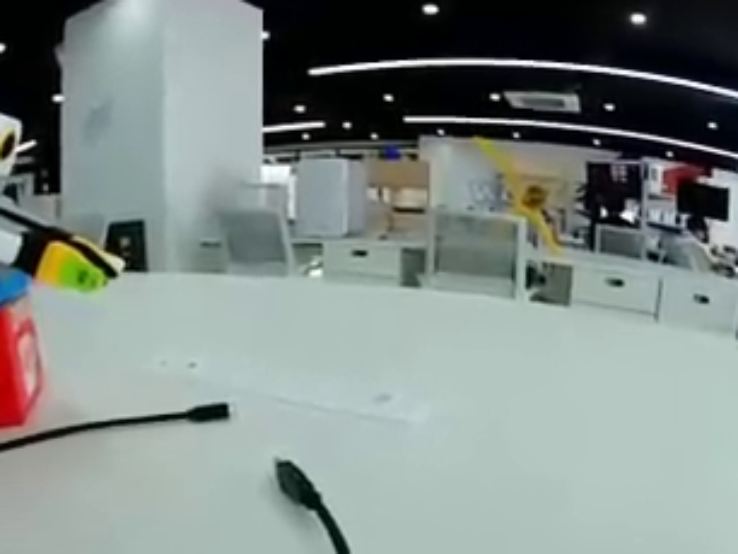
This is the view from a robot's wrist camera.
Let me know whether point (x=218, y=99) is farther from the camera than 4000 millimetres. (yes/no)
no

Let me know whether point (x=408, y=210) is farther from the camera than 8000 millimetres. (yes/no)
no

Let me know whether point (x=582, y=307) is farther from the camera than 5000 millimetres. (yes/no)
no

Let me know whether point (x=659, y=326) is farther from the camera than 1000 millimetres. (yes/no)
no

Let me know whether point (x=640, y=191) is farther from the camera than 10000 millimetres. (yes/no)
no

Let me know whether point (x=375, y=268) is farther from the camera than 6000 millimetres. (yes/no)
no

